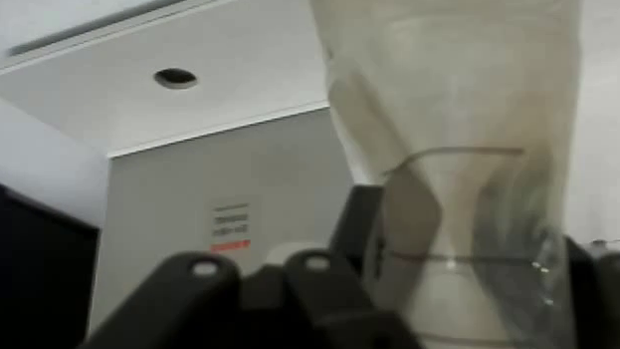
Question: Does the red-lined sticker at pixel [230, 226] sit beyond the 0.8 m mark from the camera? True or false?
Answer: False

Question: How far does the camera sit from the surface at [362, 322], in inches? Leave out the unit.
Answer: 4.0

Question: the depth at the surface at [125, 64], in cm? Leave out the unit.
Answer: 34.5

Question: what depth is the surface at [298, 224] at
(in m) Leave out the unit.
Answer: 0.362

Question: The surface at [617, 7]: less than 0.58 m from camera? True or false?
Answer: True

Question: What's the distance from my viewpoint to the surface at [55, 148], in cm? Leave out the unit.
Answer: 48.3

